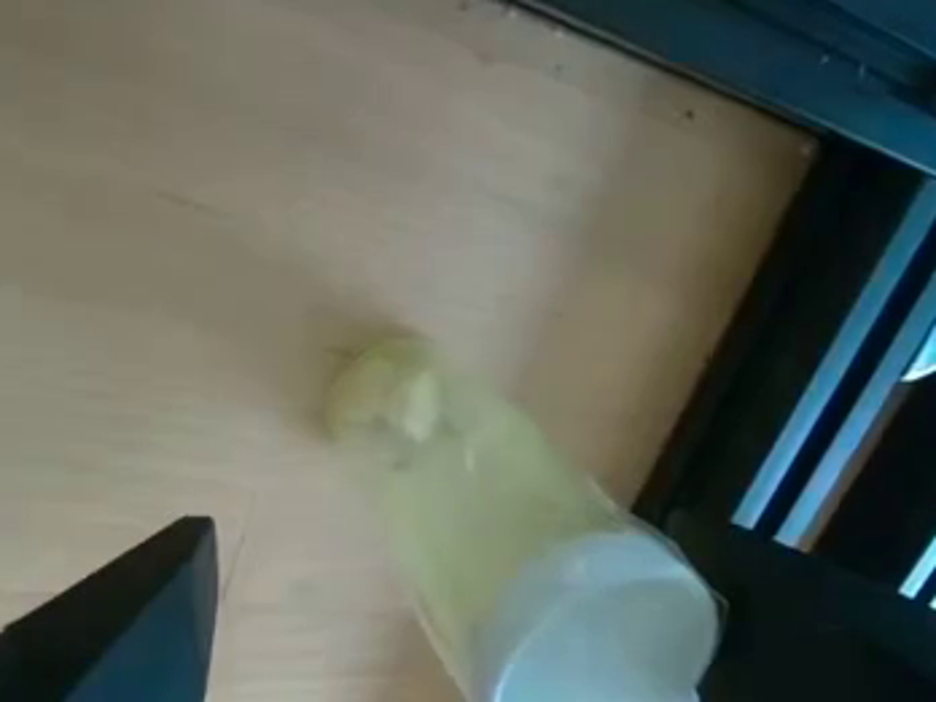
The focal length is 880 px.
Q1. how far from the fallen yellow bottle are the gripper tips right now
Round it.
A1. about 0.02 m

